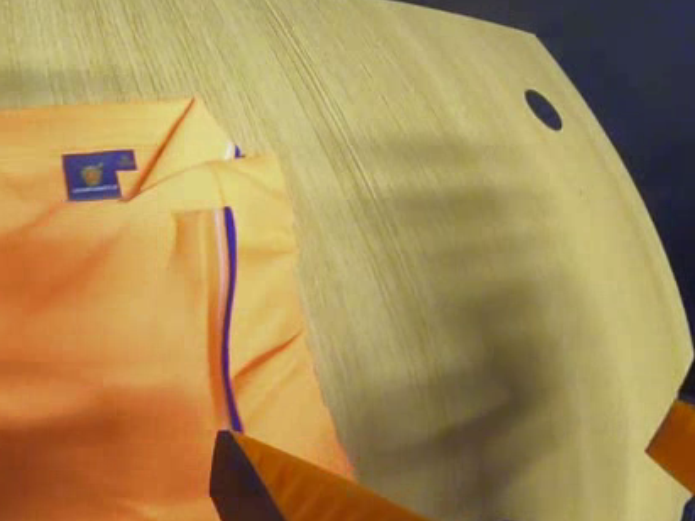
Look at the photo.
Estimate the camera's range to the orange shirt @ (76, 349). Round it.
22 cm.

How do the spot at pixel (186, 49) and the spot at pixel (234, 188) compare, which is closer to the camera?
It's the spot at pixel (234, 188).

Work out how far the orange shirt @ (76, 349) is from the spot at pixel (327, 296). Round it.
Roughly 14 cm in a straight line.

If you measured from the camera, would the spot at pixel (327, 296) or the spot at pixel (514, 345) be closer?
The spot at pixel (327, 296), it seems.

